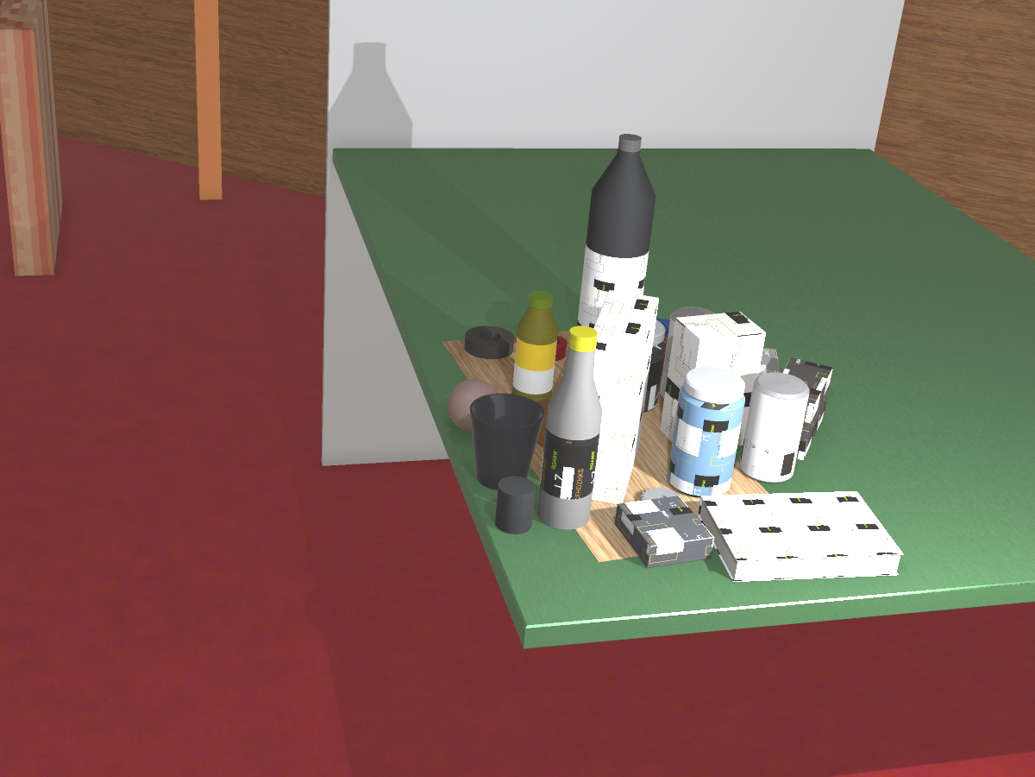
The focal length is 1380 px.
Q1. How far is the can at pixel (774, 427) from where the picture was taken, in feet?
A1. Around 5.4 ft.

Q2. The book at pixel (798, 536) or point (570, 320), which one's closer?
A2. Closer: the book at pixel (798, 536)

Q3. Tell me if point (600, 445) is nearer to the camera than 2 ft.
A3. No.

